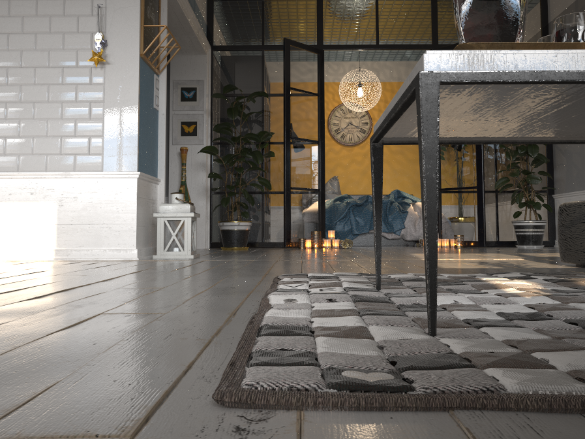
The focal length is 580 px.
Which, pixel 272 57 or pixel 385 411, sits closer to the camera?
pixel 385 411

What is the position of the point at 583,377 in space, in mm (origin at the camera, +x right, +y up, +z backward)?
(350, -189, -701)

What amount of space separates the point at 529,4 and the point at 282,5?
2926 mm

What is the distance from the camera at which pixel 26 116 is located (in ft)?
12.8

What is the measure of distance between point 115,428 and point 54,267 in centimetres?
282

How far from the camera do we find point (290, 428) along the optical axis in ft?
1.88

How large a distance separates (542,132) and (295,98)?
4992mm

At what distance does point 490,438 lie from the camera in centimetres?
54

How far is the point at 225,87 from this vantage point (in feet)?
20.7

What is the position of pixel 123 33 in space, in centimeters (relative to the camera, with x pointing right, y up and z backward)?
(-116, 128, -392)

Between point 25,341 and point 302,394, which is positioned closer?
point 302,394

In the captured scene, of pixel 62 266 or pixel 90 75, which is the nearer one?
pixel 62 266

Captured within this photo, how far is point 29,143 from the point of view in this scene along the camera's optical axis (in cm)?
391

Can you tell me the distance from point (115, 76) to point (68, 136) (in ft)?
1.71

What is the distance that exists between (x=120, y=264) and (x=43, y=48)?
5.52 feet

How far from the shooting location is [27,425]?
0.60 metres

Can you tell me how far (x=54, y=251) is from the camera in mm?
3908

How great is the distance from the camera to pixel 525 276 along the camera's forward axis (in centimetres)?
209

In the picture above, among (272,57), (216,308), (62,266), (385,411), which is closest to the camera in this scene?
(385,411)

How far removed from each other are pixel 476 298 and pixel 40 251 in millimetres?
3261

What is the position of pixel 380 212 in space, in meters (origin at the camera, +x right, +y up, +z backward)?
(0.26, 0.02, -1.68)

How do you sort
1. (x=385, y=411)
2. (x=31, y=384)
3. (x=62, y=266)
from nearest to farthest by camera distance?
(x=385, y=411) → (x=31, y=384) → (x=62, y=266)

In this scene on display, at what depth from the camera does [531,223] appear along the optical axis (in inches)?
239
